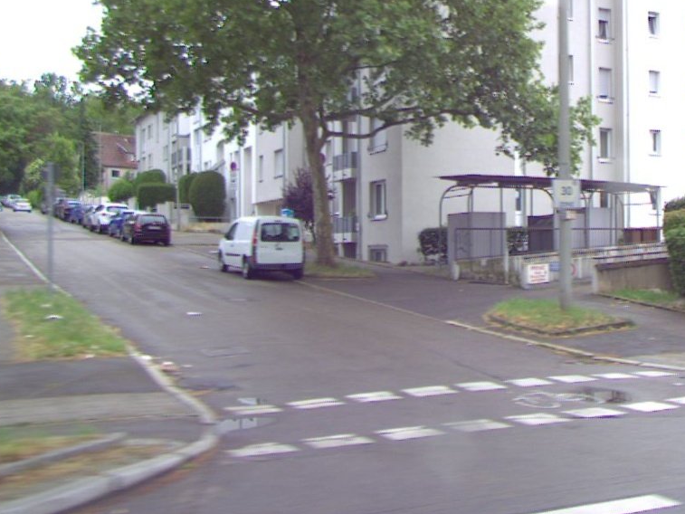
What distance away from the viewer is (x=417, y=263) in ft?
101

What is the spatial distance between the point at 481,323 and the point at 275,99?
2063 cm

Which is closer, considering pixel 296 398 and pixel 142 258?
pixel 296 398

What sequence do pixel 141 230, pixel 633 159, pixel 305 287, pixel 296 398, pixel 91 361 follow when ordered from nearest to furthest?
pixel 296 398, pixel 91 361, pixel 305 287, pixel 633 159, pixel 141 230

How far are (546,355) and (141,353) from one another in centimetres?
598

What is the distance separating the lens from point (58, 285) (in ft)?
71.8

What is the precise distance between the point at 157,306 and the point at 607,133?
89.6 feet

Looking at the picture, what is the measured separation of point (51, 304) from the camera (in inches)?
677

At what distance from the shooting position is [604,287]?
2082 cm

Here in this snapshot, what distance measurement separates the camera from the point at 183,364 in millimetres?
12743

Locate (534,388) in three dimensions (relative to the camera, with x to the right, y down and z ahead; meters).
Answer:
(2.23, 1.47, 10.15)

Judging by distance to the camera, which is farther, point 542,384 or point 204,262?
point 204,262

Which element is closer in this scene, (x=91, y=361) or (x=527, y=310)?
(x=91, y=361)

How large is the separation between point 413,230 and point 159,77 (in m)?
10.9

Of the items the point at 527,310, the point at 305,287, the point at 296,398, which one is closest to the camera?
the point at 296,398

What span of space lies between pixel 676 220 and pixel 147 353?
1343cm

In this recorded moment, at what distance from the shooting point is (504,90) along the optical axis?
2537cm

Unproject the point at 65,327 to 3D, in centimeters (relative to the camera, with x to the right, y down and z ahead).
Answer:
(-419, 103, 1454)

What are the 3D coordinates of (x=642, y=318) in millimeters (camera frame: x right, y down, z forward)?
(5799, 1168, 16660)

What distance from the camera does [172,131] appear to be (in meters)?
70.5

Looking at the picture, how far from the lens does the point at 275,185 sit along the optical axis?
1952 inches

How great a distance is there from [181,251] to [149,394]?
25.3 meters

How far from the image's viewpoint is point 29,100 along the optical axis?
53.9 metres
